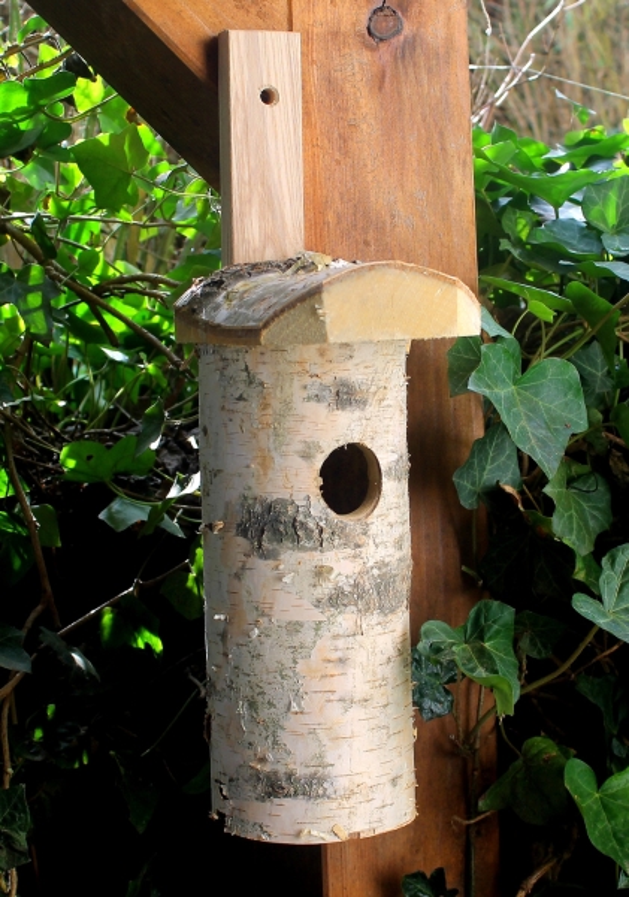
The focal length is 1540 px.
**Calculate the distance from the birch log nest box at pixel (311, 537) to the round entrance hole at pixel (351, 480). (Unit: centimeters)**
8.9 centimeters

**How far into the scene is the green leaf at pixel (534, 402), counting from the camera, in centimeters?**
65.3 centimeters

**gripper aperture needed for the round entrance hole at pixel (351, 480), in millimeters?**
34 millimeters

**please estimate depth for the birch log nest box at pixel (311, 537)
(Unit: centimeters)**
61.2 centimeters

